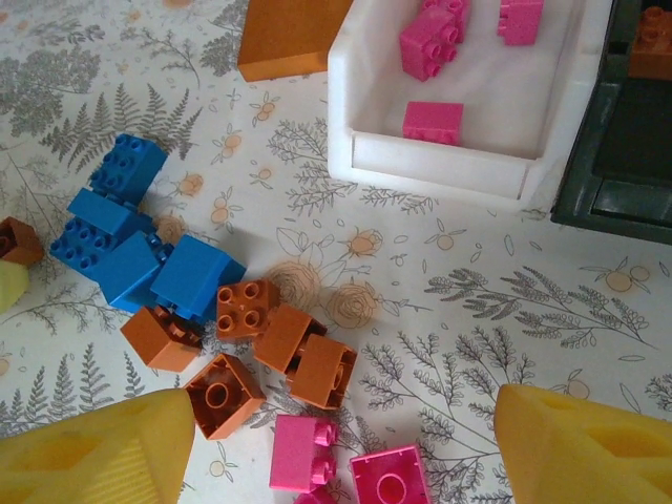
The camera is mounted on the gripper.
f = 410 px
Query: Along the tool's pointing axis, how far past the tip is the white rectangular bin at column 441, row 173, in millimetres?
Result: About 140 millimetres
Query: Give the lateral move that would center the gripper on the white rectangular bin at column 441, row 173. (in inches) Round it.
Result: Right: 2 inches
